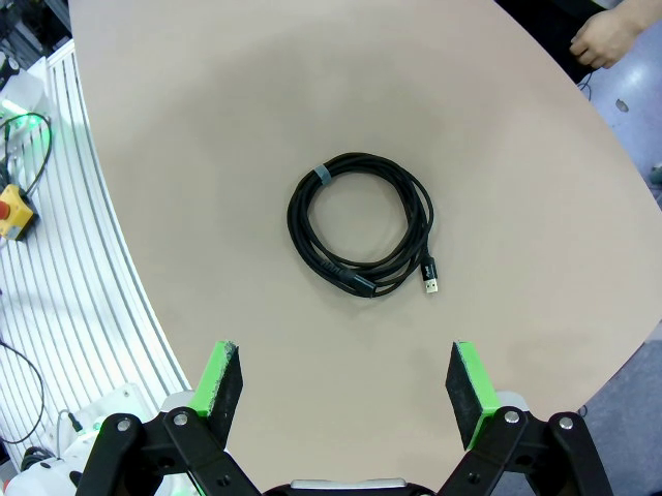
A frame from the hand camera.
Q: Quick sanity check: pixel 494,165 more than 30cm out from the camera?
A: yes
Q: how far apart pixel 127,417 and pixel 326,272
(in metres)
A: 0.264m
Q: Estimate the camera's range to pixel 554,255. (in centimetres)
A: 35.6cm
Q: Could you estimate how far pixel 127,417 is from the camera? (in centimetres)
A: 9.4cm
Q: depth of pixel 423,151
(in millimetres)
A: 385mm
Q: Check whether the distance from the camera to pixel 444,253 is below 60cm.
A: yes
